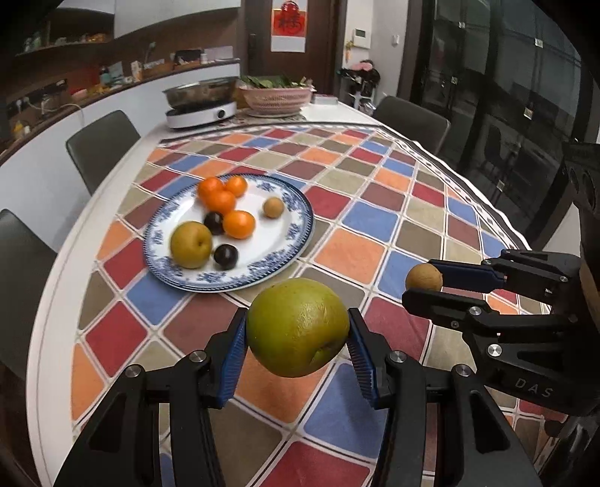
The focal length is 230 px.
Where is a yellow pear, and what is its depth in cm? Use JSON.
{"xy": [190, 245], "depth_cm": 20.4}
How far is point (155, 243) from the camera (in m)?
0.24
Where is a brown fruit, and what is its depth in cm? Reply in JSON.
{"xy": [273, 207], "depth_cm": 27.7}
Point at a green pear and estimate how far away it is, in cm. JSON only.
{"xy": [298, 326], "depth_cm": 8.9}
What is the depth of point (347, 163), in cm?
42.1
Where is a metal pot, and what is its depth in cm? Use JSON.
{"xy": [203, 102], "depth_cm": 54.6}
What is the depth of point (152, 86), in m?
1.14
